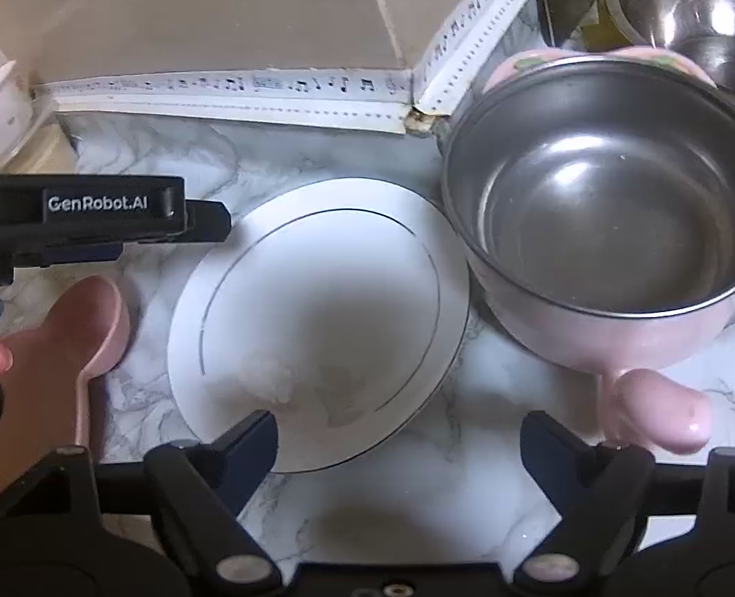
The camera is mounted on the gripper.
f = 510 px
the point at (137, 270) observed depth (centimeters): 33
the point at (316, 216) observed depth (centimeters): 28
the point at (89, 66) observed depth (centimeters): 36
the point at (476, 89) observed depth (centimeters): 24
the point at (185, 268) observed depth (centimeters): 31
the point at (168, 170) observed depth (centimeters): 38
